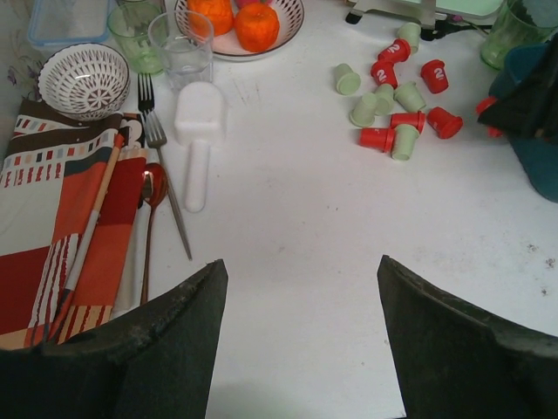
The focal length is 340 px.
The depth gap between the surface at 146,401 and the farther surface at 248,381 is 287 mm.
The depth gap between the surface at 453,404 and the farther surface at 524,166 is 394 mm.
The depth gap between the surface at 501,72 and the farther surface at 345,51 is 79 mm.
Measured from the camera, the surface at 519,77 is 538 mm away.
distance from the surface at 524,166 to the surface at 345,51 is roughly 323 mm
